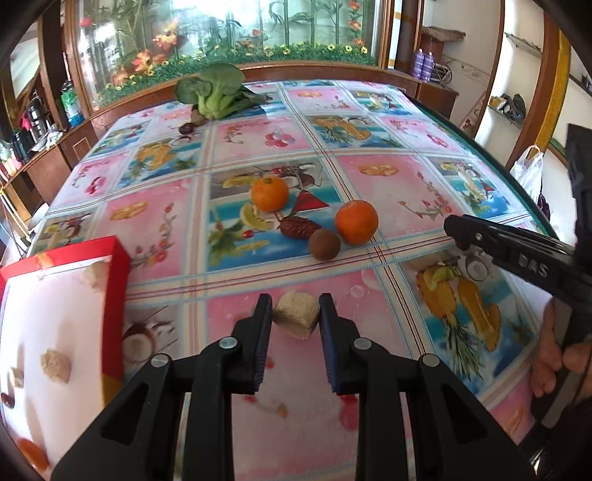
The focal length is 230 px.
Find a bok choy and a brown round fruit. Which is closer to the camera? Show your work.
Bok choy: at (212, 91), depth ~ 29.3 cm
Brown round fruit: at (324, 243), depth ~ 15.0 cm
Compare the depths: 15.0 < 29.3
Closer to the camera: brown round fruit
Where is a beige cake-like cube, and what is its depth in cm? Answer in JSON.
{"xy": [296, 319], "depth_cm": 10.5}
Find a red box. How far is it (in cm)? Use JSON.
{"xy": [114, 296], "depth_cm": 12.1}
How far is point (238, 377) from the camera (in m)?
0.07
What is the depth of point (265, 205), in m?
0.18
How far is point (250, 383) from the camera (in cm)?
6.4
